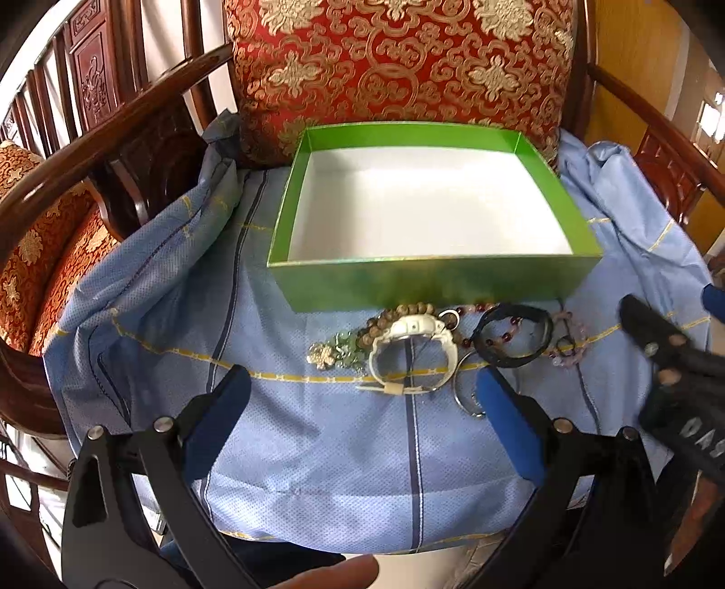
Prompt: How much distance separates the camera from the point at [181, 186] in cm? Number only.
Response: 24.6

Prompt: How far is the point at [159, 247] from where the picture was taken in cm? Number only.
Response: 18.7

Prompt: Can you tell me whether the point at [332, 184] or the point at [145, 264] is closer to the camera?
Response: point at [145, 264]

Prompt: Which one is closer up, the point at [397, 435] or the point at [209, 181]?
Response: point at [397, 435]

Prompt: distance camera the point at [325, 178]
[cm] Number only.
Response: 33.6

